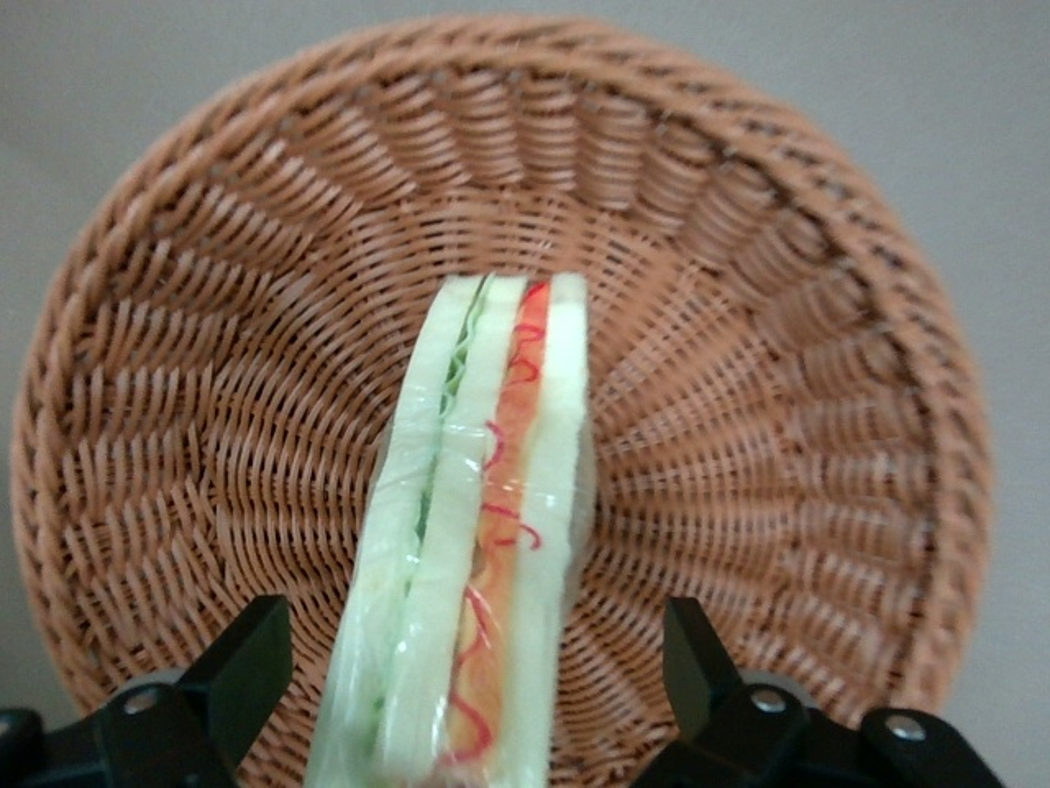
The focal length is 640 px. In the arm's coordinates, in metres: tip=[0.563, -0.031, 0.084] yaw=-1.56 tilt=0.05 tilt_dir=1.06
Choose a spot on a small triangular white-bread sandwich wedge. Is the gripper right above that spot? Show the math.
Small triangular white-bread sandwich wedge: at (476, 560)
Spot straight below the gripper: (482, 606)
Offset right in the picture ≈ 0.001 m
Offset up in the picture ≈ 0.021 m
Picture right, in the arm's axes = (cos(yaw), sin(yaw)) = (cos(-1.56), sin(-1.56)) = (0.011, -1.000)
Picture up, in the arm's axes = (-sin(yaw), cos(yaw)) = (1.000, 0.011)
Move = offset right · picture right + offset up · picture up = 0.001 · (0.011, -1.000) + 0.021 · (1.000, 0.011) = (0.021, -0.001) m
Target = tip + move = (0.563, -0.031) + (0.021, -0.001) = (0.584, -0.032) m
Length of the move = √(0.021² + (-0.001)²) = 0.021 m
Lined up (within 0.02 m)? 0.021 ≥ 0.02, so no
